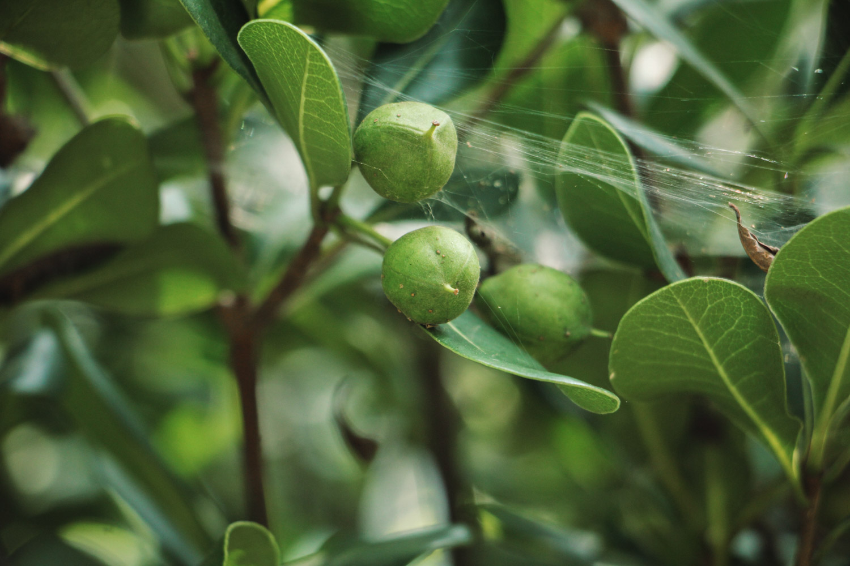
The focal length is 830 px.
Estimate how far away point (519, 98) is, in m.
0.210
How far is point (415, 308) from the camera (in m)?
0.146
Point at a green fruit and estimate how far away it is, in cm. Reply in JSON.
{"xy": [537, 309], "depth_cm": 16.3}
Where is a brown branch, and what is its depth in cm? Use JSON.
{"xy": [241, 304], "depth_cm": 21.8}
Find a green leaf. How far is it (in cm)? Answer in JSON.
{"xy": [158, 275], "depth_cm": 20.8}
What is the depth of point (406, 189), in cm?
14.8
